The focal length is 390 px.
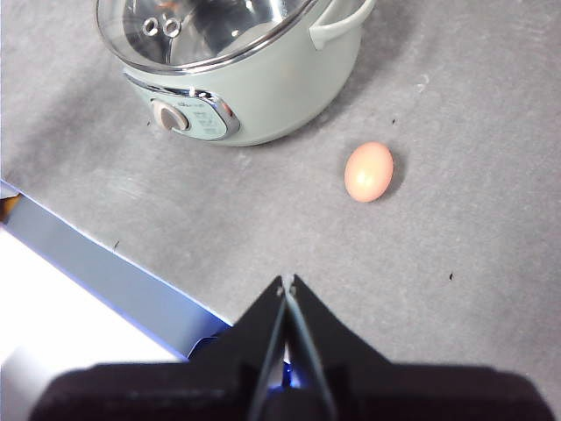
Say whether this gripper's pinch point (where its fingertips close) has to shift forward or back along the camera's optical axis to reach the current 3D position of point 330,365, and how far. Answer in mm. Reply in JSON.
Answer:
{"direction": "back", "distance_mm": 58}

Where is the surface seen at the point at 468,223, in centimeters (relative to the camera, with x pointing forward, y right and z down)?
(35.2, 16.0, 1.2)

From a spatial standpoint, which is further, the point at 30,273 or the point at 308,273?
the point at 30,273

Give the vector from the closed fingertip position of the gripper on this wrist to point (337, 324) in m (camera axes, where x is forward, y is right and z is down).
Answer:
(-0.038, 0.012, 0.002)

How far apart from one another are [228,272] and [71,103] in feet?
1.182

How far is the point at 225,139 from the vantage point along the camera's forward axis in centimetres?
40.2

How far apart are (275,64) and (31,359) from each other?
15.27 inches

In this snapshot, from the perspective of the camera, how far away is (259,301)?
10.7cm

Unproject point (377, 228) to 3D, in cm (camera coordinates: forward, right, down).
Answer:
(37.3, 8.5, 1.8)

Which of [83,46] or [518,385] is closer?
[518,385]

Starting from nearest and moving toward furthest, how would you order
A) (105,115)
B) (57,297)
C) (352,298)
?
1. (352,298)
2. (57,297)
3. (105,115)

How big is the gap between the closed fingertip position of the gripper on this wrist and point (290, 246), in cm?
25.7

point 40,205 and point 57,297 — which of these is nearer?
point 57,297

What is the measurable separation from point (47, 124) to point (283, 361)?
1.884ft

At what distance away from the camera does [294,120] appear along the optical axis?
1.297 ft

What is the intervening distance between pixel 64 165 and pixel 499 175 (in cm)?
50.5

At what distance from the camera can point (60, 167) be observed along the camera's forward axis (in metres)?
0.515

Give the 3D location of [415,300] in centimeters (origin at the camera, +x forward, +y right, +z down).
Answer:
(34.0, 11.0, 7.8)

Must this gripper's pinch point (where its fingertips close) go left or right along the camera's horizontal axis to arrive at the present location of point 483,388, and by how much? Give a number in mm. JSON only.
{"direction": "right", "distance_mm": 27}

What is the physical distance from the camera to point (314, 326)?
3.69 inches

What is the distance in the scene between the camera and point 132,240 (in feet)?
1.450

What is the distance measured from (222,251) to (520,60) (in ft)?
1.170

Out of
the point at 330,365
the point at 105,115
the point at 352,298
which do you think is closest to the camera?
the point at 330,365

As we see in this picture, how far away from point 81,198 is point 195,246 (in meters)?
0.177

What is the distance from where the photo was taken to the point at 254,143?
16.38 inches

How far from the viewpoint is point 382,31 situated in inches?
18.00

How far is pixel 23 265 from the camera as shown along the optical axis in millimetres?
466
